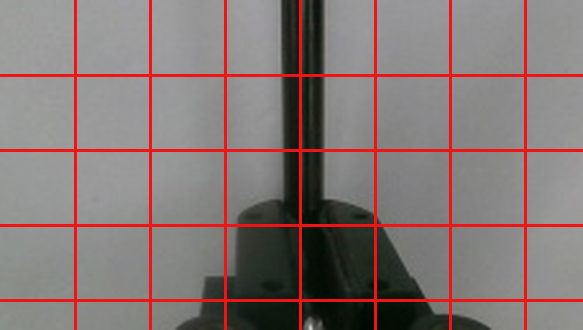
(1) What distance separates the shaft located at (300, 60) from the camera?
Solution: 3.4 inches
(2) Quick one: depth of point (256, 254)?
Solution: 3.3 inches
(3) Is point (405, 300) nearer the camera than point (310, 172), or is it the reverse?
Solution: point (405, 300)
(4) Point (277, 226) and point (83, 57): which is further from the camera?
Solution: point (83, 57)
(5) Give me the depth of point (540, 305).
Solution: 5.1 inches
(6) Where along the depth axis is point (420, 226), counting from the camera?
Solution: 4.9 inches
